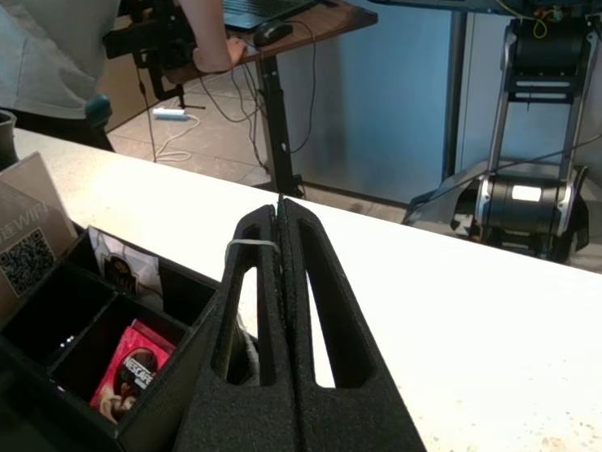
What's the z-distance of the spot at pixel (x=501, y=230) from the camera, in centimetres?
Its depth is about 119.6 centimetres.
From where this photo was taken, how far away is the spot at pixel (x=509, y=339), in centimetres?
I'd estimate 42.0 centimetres.
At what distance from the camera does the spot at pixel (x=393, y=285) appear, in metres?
That's 0.476 metres.
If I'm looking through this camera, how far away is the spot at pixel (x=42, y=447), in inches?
The spot at pixel (x=42, y=447) sits about 14.7 inches away.
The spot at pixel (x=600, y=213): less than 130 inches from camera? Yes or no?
Yes.
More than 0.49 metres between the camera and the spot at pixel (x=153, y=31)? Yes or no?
Yes.
